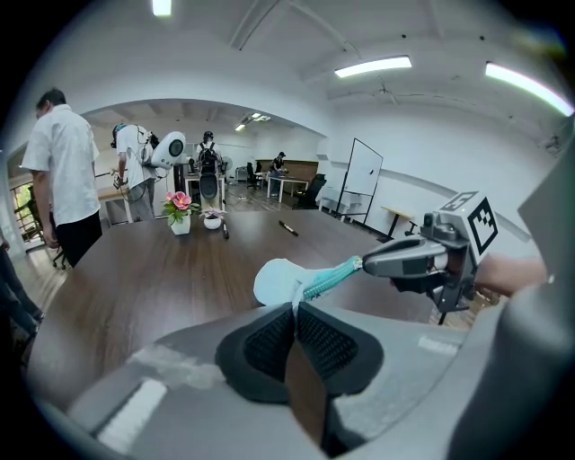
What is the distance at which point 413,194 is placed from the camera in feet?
6.412

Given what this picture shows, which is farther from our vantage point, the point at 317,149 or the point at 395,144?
the point at 317,149

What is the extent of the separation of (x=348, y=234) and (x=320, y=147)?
11.667 ft

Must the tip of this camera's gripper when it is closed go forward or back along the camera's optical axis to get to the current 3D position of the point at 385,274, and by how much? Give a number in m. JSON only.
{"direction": "forward", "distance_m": 0.036}

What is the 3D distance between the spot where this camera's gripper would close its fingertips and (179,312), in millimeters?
236

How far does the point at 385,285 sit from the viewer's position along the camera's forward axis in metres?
0.328

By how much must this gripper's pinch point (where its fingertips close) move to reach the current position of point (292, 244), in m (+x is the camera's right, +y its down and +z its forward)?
(-0.007, -0.019, 0.350)

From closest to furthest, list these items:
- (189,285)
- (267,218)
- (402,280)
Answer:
(402,280), (189,285), (267,218)

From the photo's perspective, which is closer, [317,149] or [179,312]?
[179,312]

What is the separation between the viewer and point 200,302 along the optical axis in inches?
8.34

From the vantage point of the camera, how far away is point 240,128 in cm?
427.7

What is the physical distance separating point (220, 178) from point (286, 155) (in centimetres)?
302.7

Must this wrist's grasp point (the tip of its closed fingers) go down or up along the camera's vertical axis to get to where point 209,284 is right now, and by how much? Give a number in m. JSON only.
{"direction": "down", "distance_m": 0.053}

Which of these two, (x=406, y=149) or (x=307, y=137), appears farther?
(x=307, y=137)

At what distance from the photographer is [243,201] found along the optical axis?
3473mm

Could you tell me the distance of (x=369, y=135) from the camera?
2.293 metres

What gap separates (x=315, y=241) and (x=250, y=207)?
9.499ft

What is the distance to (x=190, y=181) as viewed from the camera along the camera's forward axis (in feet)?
6.660

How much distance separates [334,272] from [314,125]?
11.887 feet

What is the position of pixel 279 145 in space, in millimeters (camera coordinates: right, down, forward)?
(-450, -3291, 4486)

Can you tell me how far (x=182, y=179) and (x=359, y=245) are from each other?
280.6 centimetres

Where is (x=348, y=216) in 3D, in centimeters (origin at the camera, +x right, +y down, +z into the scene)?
(133.3, -42.3, 307.5)

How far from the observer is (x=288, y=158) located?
4393 millimetres

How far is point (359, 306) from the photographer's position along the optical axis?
0.849 ft

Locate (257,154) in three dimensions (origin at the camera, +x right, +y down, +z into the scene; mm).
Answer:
(-1384, -3232, 4871)

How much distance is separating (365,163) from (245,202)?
2.881m

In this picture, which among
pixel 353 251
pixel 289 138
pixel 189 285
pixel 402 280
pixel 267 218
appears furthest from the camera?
pixel 289 138
